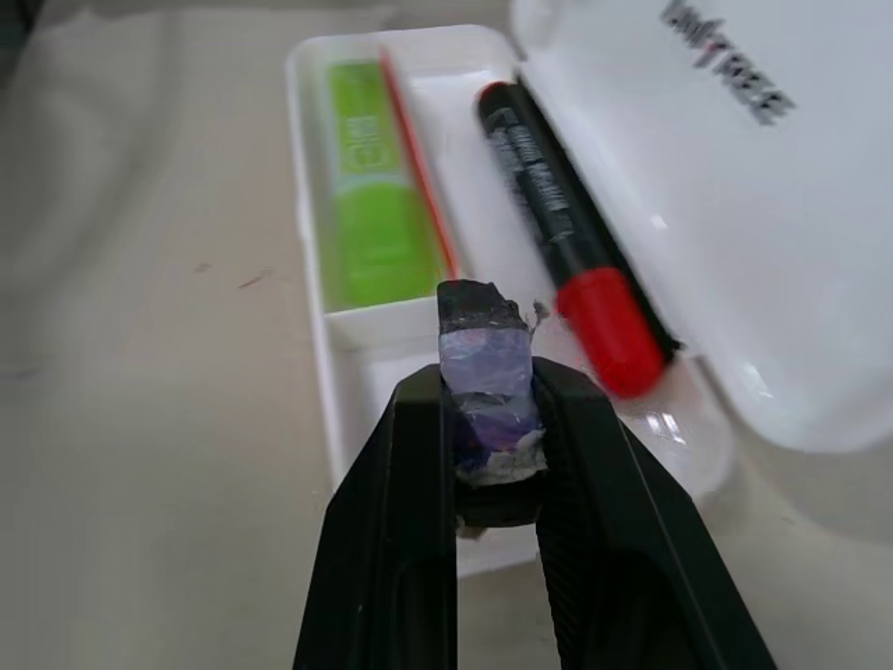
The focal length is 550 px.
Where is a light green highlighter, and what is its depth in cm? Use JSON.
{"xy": [388, 251], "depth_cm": 15.3}
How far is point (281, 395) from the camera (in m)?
0.147
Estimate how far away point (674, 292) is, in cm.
14.7
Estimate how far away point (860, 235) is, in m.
0.112
